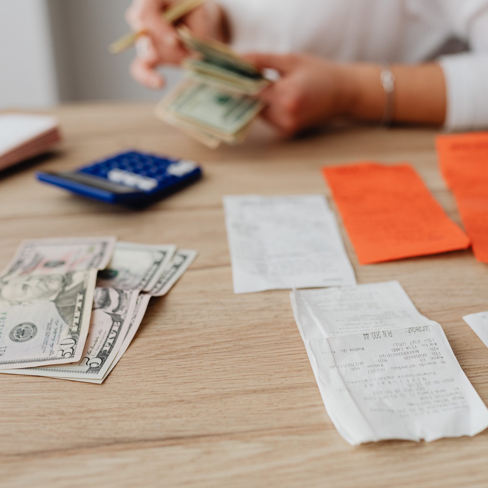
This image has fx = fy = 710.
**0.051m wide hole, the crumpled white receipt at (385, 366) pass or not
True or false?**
False

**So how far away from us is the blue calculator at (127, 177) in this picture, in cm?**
48cm

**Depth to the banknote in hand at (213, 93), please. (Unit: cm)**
58cm

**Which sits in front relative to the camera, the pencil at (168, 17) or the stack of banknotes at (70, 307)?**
The stack of banknotes

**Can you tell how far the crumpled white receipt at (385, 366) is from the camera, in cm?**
33cm

